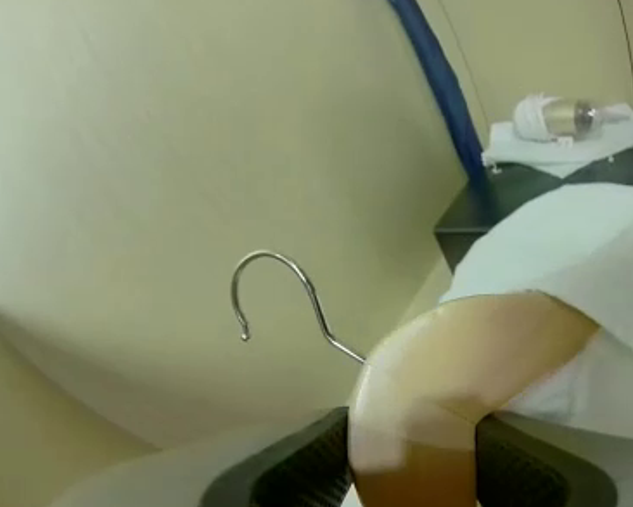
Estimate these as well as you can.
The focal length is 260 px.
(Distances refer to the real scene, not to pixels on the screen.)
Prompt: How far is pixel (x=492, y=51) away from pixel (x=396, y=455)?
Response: 71.4 cm

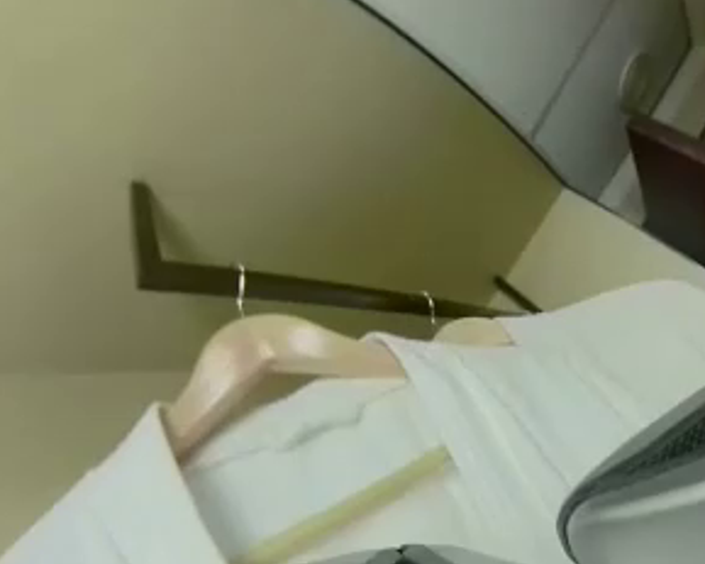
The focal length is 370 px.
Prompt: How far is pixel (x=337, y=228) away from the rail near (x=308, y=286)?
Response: 24.8 cm

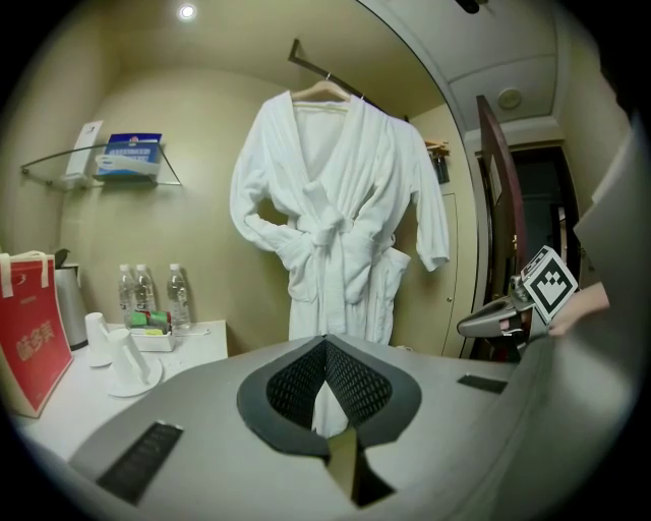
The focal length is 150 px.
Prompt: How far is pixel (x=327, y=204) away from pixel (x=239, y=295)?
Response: 44.8 cm

